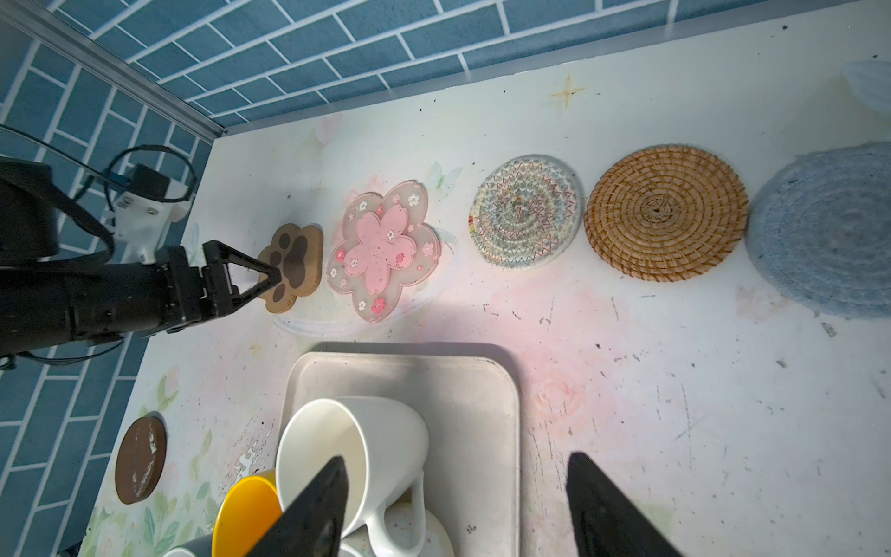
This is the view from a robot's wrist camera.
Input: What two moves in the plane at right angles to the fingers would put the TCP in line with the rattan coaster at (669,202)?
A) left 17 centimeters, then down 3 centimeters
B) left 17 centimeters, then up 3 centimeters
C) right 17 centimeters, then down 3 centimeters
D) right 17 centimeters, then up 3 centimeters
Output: D)
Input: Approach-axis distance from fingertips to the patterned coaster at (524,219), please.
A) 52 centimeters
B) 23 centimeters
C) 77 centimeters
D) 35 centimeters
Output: B)
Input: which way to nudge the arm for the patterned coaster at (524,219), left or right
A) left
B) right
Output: B)
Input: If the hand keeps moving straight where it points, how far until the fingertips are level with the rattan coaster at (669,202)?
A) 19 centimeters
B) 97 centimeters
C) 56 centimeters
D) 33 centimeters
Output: A)
